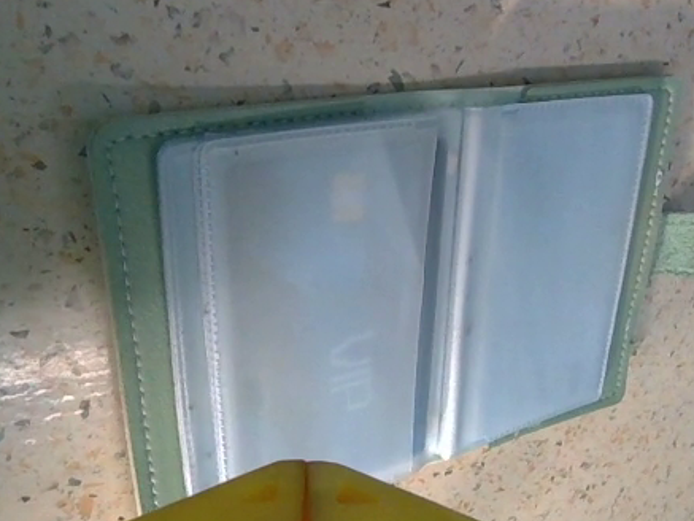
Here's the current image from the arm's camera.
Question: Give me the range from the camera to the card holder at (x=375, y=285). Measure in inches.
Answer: 5.6

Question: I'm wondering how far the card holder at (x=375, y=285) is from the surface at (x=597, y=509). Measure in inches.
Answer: 6.3

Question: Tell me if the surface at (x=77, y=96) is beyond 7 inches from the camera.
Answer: No

